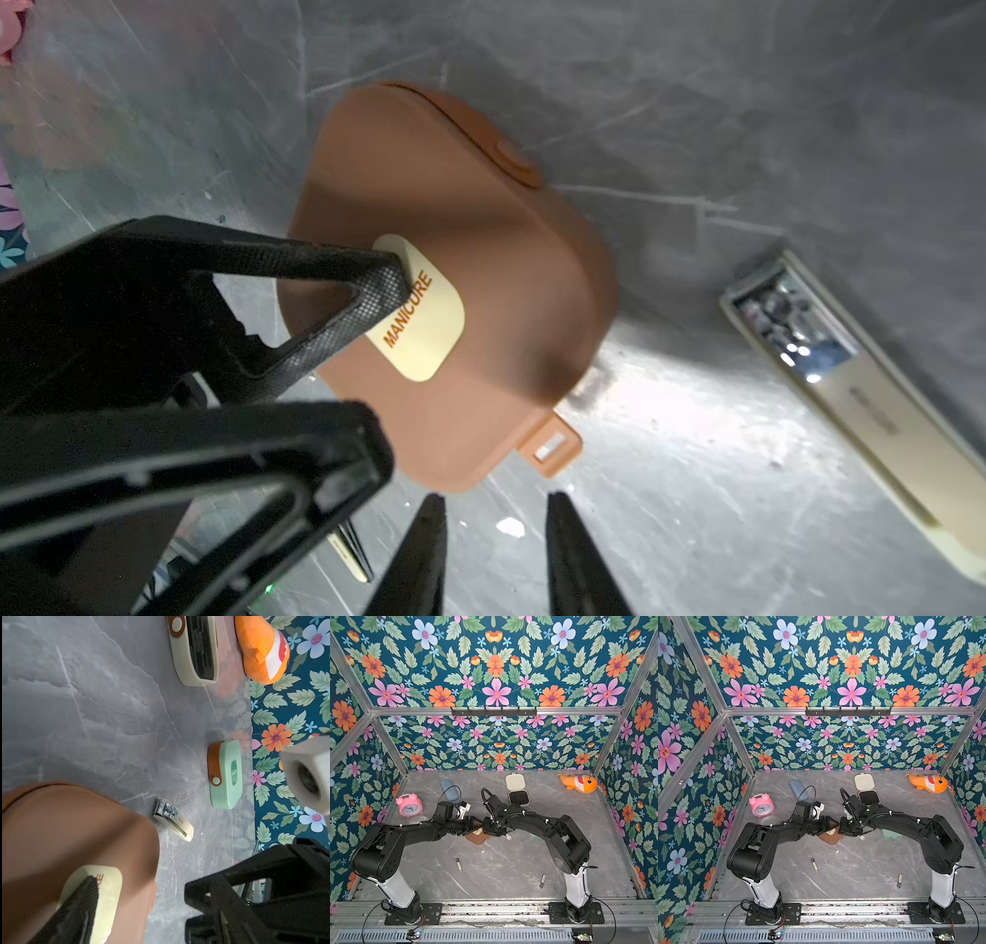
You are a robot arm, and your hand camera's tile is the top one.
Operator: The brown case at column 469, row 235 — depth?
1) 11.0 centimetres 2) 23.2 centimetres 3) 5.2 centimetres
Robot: 1
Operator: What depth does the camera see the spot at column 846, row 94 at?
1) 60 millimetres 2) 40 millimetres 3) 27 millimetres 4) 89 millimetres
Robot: 4
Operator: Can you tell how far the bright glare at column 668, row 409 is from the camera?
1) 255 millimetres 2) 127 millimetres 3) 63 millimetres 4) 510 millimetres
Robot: 2
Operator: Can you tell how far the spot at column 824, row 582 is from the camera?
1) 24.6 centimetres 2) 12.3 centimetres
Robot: 2
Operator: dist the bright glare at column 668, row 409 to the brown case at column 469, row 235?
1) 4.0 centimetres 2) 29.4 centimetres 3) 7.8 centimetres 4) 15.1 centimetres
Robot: 3
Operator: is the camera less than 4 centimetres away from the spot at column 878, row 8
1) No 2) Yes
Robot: 1
